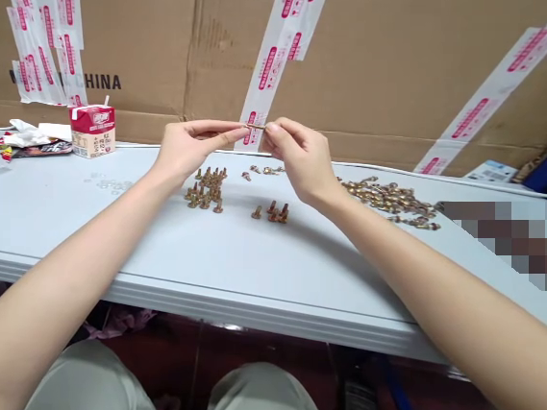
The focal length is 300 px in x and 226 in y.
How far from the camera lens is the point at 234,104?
50.9 cm

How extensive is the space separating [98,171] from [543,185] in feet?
2.36

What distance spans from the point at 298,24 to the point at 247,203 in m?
0.35

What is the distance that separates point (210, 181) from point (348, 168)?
252 mm

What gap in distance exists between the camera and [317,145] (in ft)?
1.00

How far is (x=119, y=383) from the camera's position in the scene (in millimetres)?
443

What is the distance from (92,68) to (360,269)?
0.54m

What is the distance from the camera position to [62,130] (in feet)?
1.48

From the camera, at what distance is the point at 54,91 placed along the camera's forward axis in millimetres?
438

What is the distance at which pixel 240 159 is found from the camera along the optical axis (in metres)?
0.53

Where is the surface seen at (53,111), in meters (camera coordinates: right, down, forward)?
(-0.426, -0.246, 0.476)

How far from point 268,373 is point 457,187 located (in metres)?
0.49

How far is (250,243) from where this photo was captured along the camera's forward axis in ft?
1.10

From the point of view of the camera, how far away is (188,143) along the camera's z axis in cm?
28.0

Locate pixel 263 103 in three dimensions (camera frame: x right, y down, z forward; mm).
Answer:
(-16, -228, 515)

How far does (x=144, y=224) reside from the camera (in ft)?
0.83

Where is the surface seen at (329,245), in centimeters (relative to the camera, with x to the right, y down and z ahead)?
(5.1, 5.3, 36.1)
